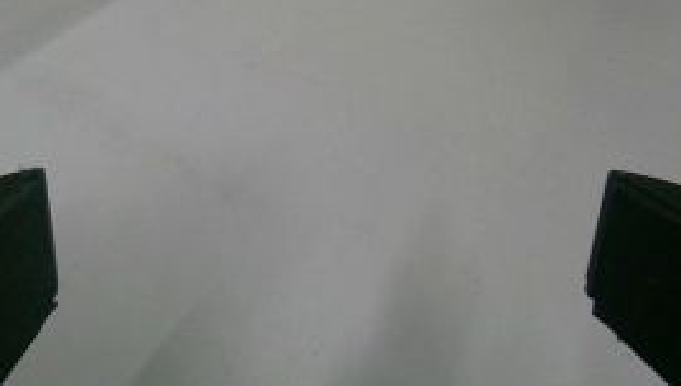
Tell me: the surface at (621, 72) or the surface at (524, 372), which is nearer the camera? The closer one is the surface at (524, 372).
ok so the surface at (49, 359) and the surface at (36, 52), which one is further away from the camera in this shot That would be the surface at (36, 52).
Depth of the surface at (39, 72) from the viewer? Maybe 6.4 in.
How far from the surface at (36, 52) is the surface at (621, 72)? Roughly 9.0 in.
